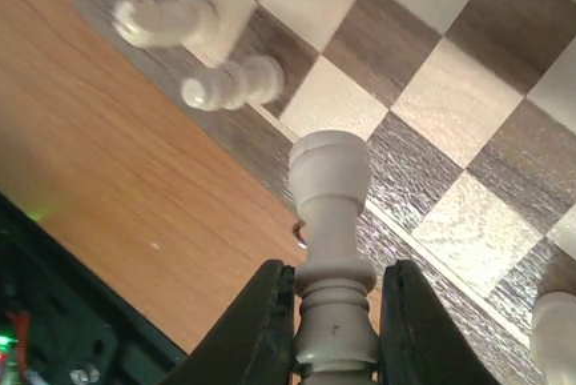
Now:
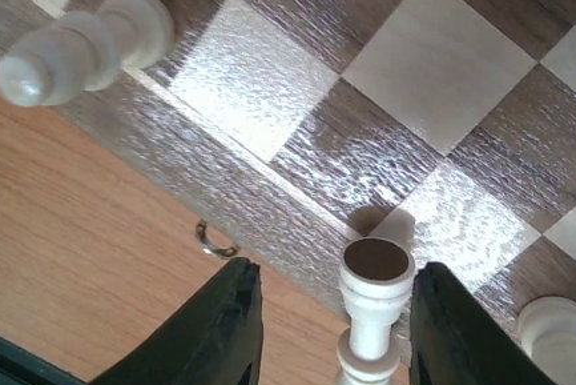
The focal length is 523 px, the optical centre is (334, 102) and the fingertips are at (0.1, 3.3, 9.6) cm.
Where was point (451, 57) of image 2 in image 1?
[464, 95]
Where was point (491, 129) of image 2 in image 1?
[496, 148]
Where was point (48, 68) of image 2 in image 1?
[209, 87]
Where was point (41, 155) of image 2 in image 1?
[196, 177]
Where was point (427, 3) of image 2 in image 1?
[445, 58]
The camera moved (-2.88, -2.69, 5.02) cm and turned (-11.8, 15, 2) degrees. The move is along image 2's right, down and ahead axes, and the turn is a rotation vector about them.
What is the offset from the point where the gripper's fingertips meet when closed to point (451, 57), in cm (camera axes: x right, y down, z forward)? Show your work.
In image 1: (464, 95)
Lens distortion: small
Corrected for the turn = (464, 95) rotated by (11.8, -15, -2) degrees = (323, -15)
Disparity in x = 323 - 451 = -128 px
Pixels from centre = 323 - 334 = -11 px
Depth = (focal length · move right - pixels from centre · move ahead) / disparity = (523 · (-2.88) - (-11) · 5.02) / (-128) = (-1506.24 - (-55.22)) / (-128) = -1451.02 / (-128) = 11.3 cm
Right of the camera = (x - centre x) · depth / focal length = (451 - 334) · 11.3 / 523 = 2.5 cm
Down from the camera = (y - centre y) · depth / focal length = (57 - 102) · 11.3 / 523 = -1.0 cm
From the fingertips = (right, down, depth) - fingertips = (2.5, -1.0, 11.3) - (0.1, 3.3, 9.6) = (2.4, -4.3, 1.7) cm
Would the fingertips close on that exact spot? no
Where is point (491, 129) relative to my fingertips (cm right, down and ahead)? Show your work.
In image 1: (496, 148)
Lens distortion: small
Corrected for the turn = (496, 148) rotated by (11.8, -15, -2) degrees = (354, 37)
Disparity in x = 354 - 491 = -137 px
Pixels from centre = 354 - 334 = 20 px
Depth = (focal length · move right - pixels from centre · move ahead) / disparity = (523 · (-2.88) - 20 · 5.02) / (-137) = (-1506.24 - 100.4) / (-137) = -1606.64 / (-137) = 11.7 cm
Right of the camera = (x - centre x) · depth / focal length = (491 - 334) · 11.7 / 523 = 3.5 cm
Down from the camera = (y - centre y) · depth / focal length = (129 - 102) · 11.7 / 523 = 0.6 cm
From the fingertips = (right, down, depth) - fingertips = (3.5, 0.6, 11.7) - (0.1, 3.3, 9.6) = (3.4, -2.7, 2.1) cm
Would the fingertips close on that exact spot? no
